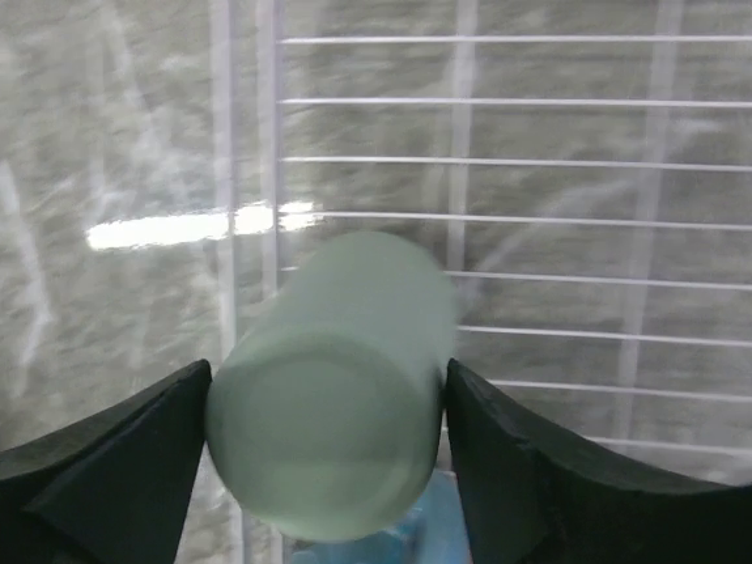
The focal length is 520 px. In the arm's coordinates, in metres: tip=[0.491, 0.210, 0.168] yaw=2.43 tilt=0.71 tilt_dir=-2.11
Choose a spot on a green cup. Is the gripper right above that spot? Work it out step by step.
Green cup: at (323, 415)
Where the gripper would land: (324, 375)
Error right in the image ~ 0.003 m
Error up in the image ~ -0.004 m
Image right, in the arm's axes = (cos(yaw), sin(yaw)) = (cos(2.43), sin(2.43)) = (-0.757, 0.653)
Image up, in the arm's axes = (-sin(yaw), cos(yaw)) = (-0.653, -0.757)
Move = error right * image right + error up * image up = 0.003 * (-0.757, 0.653) + (-0.004) * (-0.653, -0.757) = (0.000, 0.005) m
New position = tip + move = (0.491, 0.210) + (0.000, 0.005) = (0.491, 0.215) m
Distance to move = sqrt(0.000**2 + 0.005**2) = 0.005 m
Lined up (within 0.02 m)? 0.005 < 0.02, so yes
